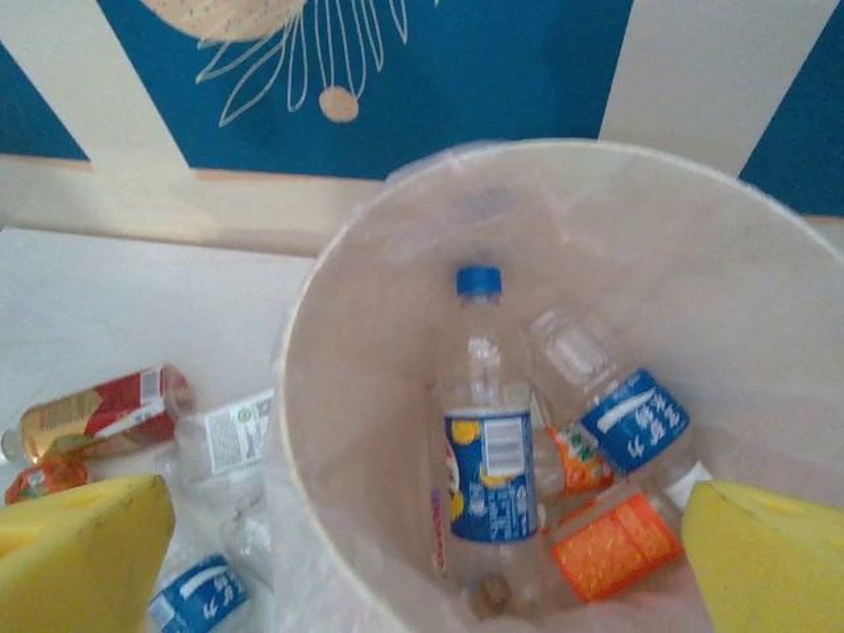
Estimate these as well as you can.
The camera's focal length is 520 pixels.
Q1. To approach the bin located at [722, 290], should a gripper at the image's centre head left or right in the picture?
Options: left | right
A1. right

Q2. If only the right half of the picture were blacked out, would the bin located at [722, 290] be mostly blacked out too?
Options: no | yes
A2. yes

